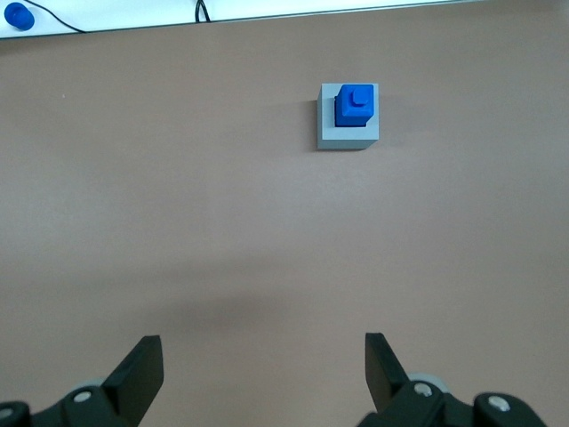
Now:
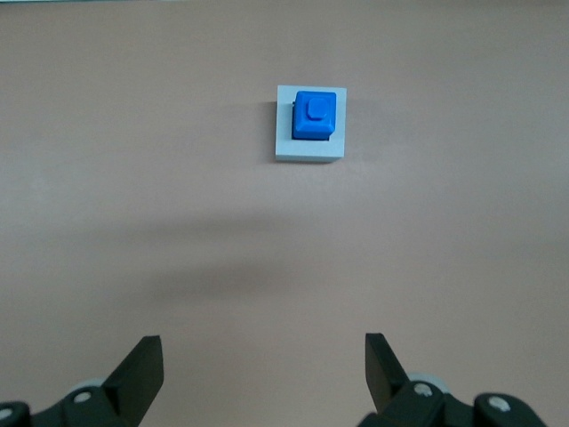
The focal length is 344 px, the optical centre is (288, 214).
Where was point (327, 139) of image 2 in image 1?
[364, 125]
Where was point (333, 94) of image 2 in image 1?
[371, 86]
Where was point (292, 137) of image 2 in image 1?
[335, 125]
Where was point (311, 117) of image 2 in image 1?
[355, 104]
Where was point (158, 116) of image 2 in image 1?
[218, 116]
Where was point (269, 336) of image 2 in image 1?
[318, 302]
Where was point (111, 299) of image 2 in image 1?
[180, 273]
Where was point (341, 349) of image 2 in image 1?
[382, 311]
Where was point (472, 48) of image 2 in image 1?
[478, 49]
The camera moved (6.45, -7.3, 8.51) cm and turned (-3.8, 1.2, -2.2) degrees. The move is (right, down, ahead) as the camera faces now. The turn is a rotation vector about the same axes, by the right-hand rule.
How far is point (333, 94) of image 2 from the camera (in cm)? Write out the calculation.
In image 1: (371, 86)
Lens distortion: small
With the camera's turn undone = (371, 86) rotated by (3.8, -1.2, 2.2) degrees = (371, 63)
Shift in x = 371 - 333 = 38 px
Pixels from centre = 371 - 288 = 83 px
Depth = (focal length × move right - pixels from centre × move ahead) / shift = (344 × 6.45 - 83 × 8.51) / 38 = (2218.8 - 706.33) / 38 = 1512.47 / 38 = 39.8 cm
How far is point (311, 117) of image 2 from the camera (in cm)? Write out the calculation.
In image 1: (355, 104)
Lens distortion: small
With the camera's turn undone = (355, 104) rotated by (3.8, -1.2, 2.2) degrees = (354, 81)
Shift in x = 354 - 311 = 43 px
Pixels from centre = 354 - 288 = 66 px
Depth = (focal length × move right - pixels from centre × move ahead) / shift = (344 × 6.45 - 66 × 8.51) / 43 = (2218.8 - 561.66) / 43 = 1657.14 / 43 = 38.5 cm
